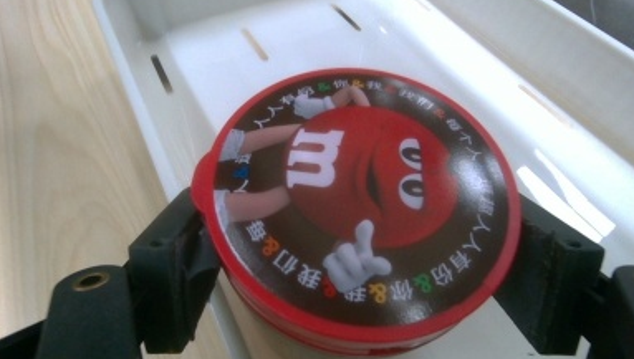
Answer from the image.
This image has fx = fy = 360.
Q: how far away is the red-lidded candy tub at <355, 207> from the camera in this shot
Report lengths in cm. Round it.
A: 7cm.
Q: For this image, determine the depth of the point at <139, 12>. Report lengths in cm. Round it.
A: 20cm.
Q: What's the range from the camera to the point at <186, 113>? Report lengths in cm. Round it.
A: 18cm.
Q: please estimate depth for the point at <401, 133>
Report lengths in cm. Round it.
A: 8cm.
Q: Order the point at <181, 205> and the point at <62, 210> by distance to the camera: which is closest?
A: The point at <181, 205>.
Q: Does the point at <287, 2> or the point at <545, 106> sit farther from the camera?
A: The point at <287, 2>.
